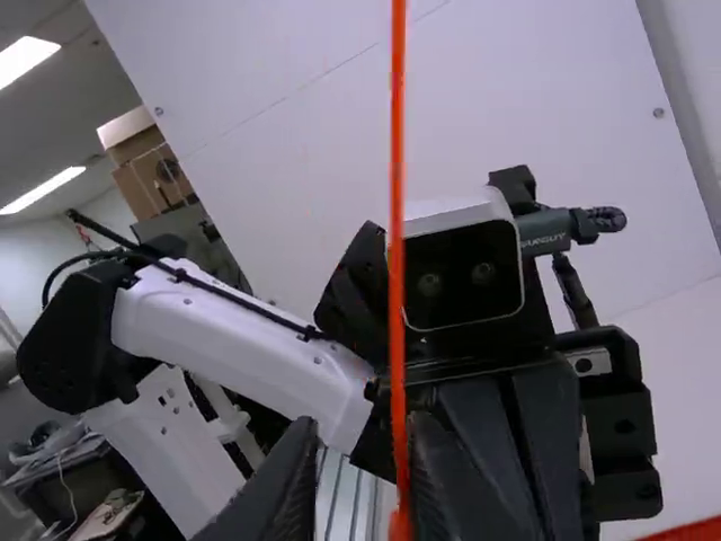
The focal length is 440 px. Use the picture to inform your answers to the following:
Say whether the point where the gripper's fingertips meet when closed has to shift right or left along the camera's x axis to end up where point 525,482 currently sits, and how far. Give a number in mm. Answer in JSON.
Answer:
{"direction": "right", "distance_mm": 45}

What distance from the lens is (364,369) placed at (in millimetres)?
282

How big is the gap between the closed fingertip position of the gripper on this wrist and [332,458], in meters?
0.70

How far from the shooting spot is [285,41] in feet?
2.33

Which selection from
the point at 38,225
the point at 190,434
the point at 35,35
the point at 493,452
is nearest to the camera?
the point at 493,452

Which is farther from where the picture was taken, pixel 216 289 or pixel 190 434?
pixel 190 434

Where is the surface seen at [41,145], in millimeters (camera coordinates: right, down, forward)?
(-2544, -1029, 3466)

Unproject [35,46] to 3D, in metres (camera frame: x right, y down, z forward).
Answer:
(-1.874, -1.314, 2.514)

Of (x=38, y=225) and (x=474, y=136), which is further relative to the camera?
(x=38, y=225)

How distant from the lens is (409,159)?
74.3cm

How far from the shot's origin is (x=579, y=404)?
13.9 centimetres

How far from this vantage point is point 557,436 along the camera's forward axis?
13.0cm

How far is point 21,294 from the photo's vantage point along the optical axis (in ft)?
12.91

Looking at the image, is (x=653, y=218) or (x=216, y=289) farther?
(x=653, y=218)

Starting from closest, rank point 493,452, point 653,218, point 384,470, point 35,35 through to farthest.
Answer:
point 493,452 → point 384,470 → point 653,218 → point 35,35

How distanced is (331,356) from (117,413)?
171mm

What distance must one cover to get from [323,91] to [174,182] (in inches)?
89.06

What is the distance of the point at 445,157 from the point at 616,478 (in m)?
0.64

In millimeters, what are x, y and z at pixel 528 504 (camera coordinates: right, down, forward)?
(45, 61, 118)

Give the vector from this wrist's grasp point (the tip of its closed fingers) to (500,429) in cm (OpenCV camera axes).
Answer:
(4.3, 1.3, 4.3)

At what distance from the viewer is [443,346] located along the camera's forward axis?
178mm

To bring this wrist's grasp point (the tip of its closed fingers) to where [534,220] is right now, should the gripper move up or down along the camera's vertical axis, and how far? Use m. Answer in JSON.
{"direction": "up", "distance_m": 0.053}

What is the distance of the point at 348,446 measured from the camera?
0.897ft

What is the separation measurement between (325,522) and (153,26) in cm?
81.8

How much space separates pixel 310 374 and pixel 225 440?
932mm

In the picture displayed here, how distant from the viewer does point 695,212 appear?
725 millimetres

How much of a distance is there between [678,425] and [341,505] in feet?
1.46
